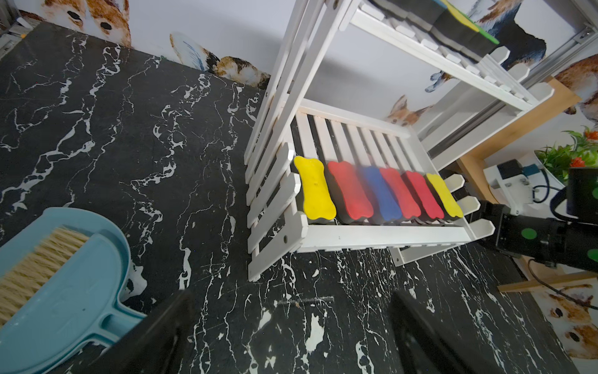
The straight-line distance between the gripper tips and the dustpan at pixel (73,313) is 0.236 meters.
